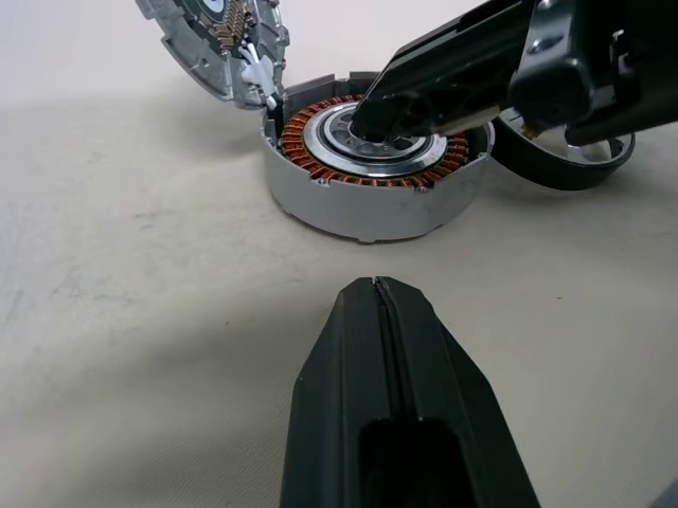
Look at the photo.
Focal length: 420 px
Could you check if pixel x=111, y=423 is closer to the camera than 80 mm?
no
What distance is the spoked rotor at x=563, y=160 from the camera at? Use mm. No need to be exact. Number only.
172
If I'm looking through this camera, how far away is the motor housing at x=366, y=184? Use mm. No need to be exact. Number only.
150
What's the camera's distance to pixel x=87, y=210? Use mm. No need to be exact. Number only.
165
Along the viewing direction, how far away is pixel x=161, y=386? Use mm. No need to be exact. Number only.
116
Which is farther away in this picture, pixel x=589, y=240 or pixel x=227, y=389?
pixel x=589, y=240
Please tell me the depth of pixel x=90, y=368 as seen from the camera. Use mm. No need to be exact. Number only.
119
